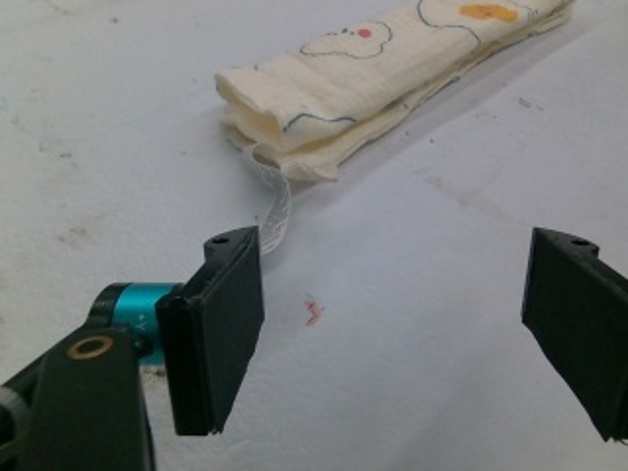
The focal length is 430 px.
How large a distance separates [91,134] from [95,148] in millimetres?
13

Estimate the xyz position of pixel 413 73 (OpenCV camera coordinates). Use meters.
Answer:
(0.054, -0.088, 0.227)

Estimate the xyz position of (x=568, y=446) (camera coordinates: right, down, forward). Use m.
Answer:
(0.084, 0.070, 0.133)

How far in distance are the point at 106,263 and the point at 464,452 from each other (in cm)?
15.2

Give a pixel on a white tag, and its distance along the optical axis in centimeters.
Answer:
(279, 201), 19.7 centimeters

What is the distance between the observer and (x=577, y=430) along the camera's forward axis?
0.444 ft

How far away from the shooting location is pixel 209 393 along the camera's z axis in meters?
0.074

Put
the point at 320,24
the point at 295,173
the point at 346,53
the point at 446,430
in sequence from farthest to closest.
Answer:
the point at 320,24 → the point at 346,53 → the point at 295,173 → the point at 446,430

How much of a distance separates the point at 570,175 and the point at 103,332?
0.223 metres

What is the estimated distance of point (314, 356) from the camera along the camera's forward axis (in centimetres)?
15.4

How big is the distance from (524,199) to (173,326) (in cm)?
18.4

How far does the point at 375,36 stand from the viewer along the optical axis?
0.821 ft

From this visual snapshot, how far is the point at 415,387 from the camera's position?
146mm

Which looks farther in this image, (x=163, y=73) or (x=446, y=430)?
(x=163, y=73)

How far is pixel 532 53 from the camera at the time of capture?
0.288 metres

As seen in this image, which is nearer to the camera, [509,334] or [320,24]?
[509,334]

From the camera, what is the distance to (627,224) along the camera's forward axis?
0.190 meters

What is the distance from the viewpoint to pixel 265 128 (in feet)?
0.648
